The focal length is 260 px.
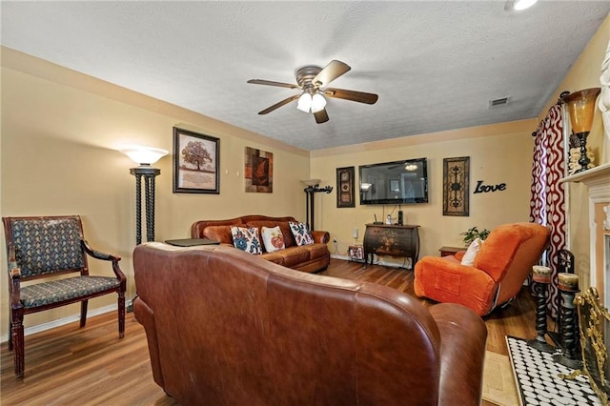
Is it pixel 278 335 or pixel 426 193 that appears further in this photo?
pixel 426 193

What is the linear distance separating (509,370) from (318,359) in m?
1.81

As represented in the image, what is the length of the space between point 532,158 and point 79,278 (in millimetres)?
5483

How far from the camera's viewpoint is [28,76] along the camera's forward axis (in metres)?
2.16

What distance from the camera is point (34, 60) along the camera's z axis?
217cm

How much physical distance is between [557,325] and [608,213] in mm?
1267

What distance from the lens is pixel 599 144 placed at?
1.82m

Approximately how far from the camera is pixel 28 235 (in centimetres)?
208

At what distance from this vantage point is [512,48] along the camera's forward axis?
202 cm

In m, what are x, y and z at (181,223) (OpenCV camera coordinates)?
(-1.62, 0.27, 3.34)

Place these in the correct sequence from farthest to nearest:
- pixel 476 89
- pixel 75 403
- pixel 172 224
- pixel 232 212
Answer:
pixel 232 212 > pixel 172 224 > pixel 476 89 > pixel 75 403

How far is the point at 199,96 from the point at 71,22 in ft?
4.10

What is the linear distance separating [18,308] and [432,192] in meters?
4.94

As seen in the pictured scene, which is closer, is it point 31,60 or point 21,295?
point 21,295

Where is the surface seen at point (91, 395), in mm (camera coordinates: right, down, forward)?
(-1254, 1131, 1502)

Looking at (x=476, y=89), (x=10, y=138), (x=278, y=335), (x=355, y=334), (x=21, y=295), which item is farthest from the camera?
(x=476, y=89)

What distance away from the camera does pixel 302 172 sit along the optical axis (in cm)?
554

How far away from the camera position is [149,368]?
5.77ft

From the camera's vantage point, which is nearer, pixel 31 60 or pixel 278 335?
pixel 278 335

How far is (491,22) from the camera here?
5.74ft

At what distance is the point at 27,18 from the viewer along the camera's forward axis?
1.73 m

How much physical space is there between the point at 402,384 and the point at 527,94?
361 cm

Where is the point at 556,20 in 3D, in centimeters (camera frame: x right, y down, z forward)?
(170, -123, 172)
